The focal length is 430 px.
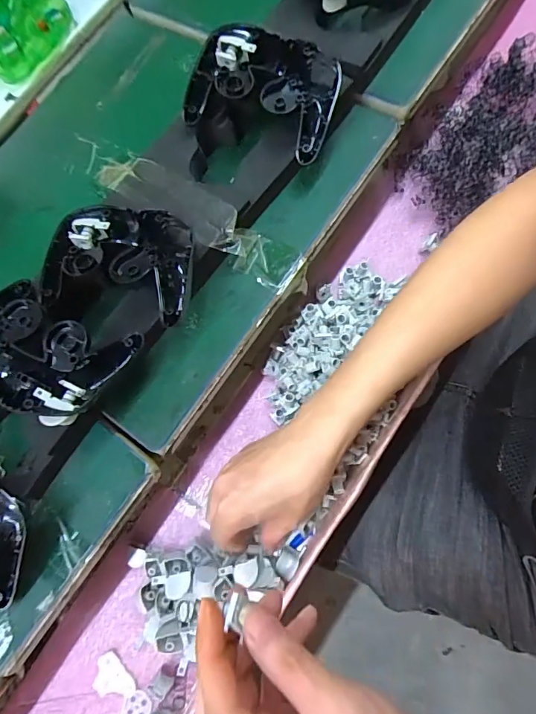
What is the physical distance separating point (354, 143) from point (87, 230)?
0.898 feet

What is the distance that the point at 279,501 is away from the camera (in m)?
0.337

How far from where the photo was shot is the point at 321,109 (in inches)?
16.14

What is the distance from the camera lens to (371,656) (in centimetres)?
92.4

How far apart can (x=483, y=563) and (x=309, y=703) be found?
0.994 ft

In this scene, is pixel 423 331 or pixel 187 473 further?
pixel 187 473

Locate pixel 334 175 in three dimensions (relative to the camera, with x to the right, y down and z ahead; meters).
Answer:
(0.066, -0.180, 0.424)

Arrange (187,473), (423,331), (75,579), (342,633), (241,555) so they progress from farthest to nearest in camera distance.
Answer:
1. (342,633)
2. (187,473)
3. (241,555)
4. (75,579)
5. (423,331)

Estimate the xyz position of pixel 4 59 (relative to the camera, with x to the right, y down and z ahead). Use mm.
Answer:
(-326, -368, 527)

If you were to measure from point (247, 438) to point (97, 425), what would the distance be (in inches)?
6.00

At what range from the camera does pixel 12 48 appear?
52.6cm

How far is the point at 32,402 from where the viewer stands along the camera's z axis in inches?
12.89

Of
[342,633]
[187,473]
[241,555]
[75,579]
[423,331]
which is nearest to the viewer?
[423,331]

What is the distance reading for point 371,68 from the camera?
0.423 m

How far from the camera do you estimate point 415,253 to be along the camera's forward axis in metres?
0.493

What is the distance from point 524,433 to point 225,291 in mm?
304

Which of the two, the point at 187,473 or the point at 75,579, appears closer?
the point at 75,579

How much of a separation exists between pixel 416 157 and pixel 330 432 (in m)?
0.355

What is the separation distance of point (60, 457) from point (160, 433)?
91mm

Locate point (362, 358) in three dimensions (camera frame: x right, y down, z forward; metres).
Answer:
(0.075, 0.001, 0.338)

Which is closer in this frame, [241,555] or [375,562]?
[241,555]

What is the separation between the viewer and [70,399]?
1.092 feet

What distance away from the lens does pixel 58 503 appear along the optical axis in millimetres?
368
